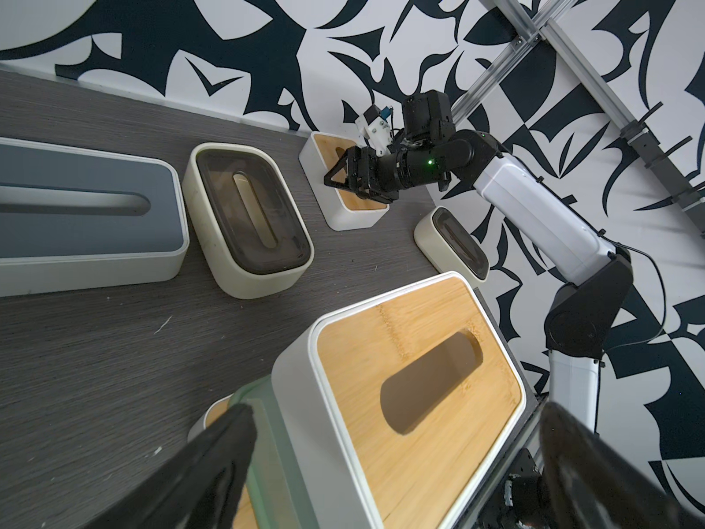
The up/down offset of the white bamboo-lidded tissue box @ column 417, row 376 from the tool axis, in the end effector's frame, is 7 centimeters down.
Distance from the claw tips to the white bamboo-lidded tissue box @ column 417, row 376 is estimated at 10 centimeters.
